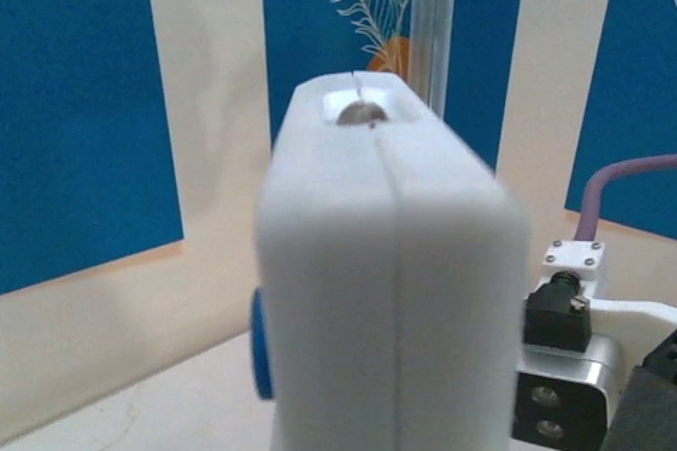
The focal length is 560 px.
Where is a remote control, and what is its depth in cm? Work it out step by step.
Position in the image: (392, 369)
Edges: (271, 360), (517, 360)
Span in pixels = 517 − 271 = 246 px
Real span ≈ 2.0 cm
Distance from the camera = focal length × real span / span in pixels = 560 × 2.0 / 246 = 4.6 cm
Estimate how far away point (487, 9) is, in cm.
72.4
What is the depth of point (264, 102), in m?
0.621
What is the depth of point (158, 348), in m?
0.622
